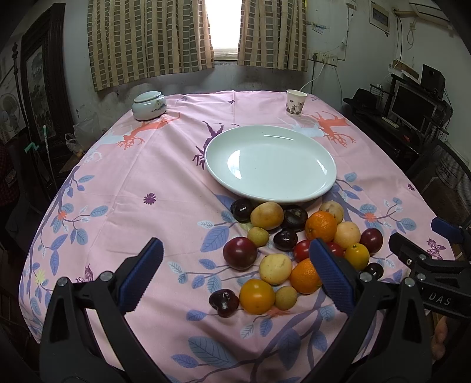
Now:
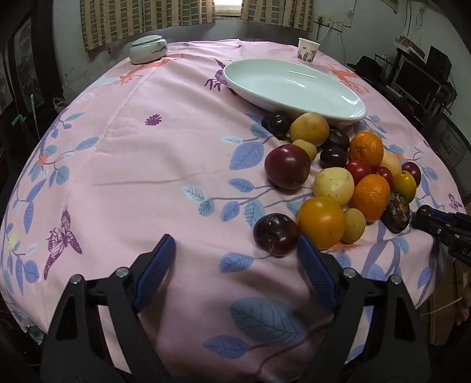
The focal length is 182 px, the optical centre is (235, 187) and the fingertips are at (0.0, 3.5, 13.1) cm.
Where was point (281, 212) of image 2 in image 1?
[229, 288]
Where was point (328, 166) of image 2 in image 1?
[278, 248]
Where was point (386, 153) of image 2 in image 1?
[345, 225]
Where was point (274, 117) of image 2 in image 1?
[239, 205]
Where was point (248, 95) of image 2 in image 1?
[221, 183]
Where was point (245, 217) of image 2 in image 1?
[208, 286]
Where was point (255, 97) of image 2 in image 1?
[226, 186]
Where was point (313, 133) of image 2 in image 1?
[266, 222]
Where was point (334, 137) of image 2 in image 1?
[291, 218]
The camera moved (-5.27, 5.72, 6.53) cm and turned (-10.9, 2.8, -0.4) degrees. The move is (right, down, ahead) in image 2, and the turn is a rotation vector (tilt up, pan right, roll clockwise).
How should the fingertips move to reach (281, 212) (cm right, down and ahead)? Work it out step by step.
In image 1: (229, 288)
Lens distortion: large, but it mostly cancels out here
With the camera's turn undone = (229, 288) rotated by (10.9, -2.8, 0.4) degrees = (220, 247)
Disparity in x = 220 - 281 = -61 px
Pixels from centre = 220 - 235 = -15 px
Depth = (focal length × move right - pixels from centre × move ahead) / disparity = (182 × (-5.27) - (-15) × 6.53) / (-61) = (-959.14 - (-97.95)) / (-61) = -861.19 / (-61) = 14.1 cm
Right of the camera ≈ 3.7 cm
Down from the camera ≈ 2.1 cm
From the fingertips = (right, down, depth) - fingertips = (3.7, 2.1, 14.1) - (0.0, 3.5, 13.1) = (3.7, -1.4, 1.0) cm
Between the fingers? maybe
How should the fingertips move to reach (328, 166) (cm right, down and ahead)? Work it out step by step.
In image 1: (278, 248)
Lens distortion: too large to triangulate
Depth ≈ 17.0 cm
Right of the camera ≈ 9.7 cm
Down from the camera ≈ -2.1 cm
From the fingertips = (right, down, depth) - fingertips = (9.7, -2.1, 17.0) - (0.0, 3.5, 13.1) = (9.7, -5.6, 3.9) cm
Between the fingers? no
